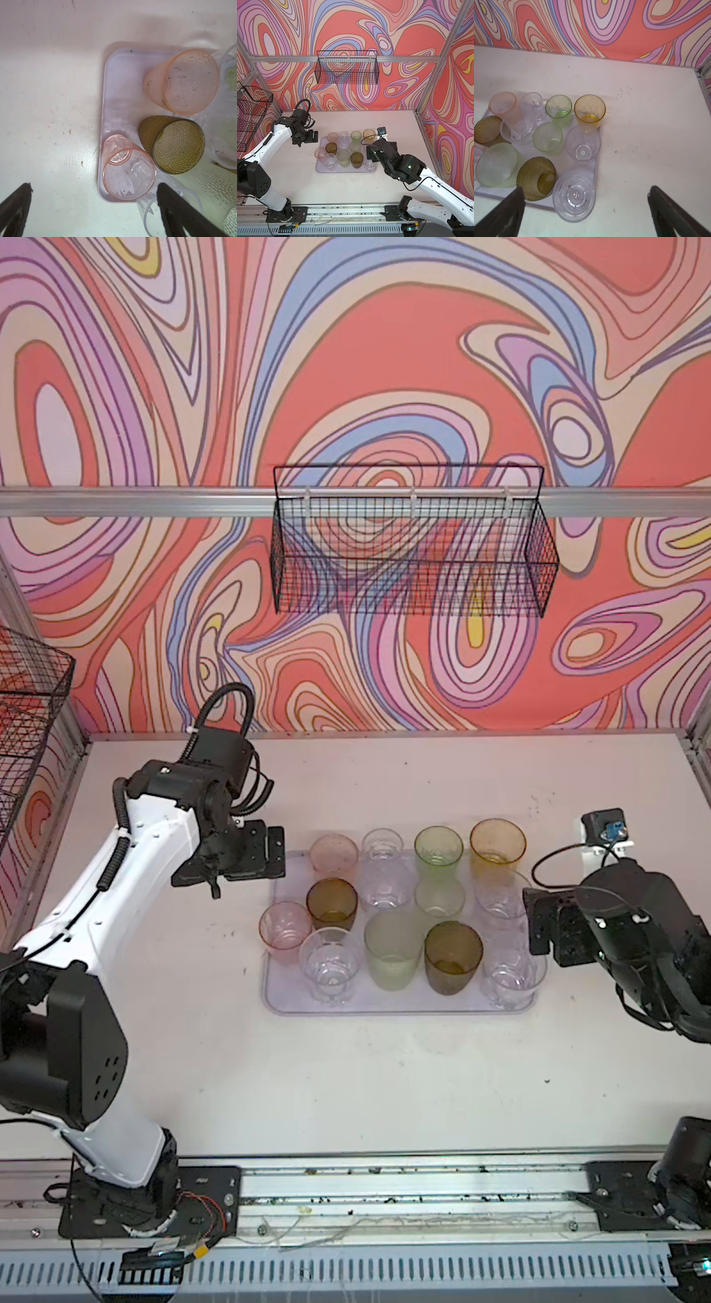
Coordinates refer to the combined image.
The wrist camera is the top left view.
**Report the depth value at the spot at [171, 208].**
3 in

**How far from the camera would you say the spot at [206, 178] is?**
9 in

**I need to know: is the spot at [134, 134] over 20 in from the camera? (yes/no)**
No

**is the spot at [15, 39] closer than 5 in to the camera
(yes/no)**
No

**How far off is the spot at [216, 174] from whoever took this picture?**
9 in

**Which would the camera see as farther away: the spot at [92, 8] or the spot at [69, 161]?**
The spot at [69, 161]

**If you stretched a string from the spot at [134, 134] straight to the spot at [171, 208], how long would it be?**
7 in

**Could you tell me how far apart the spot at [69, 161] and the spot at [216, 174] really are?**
9 in

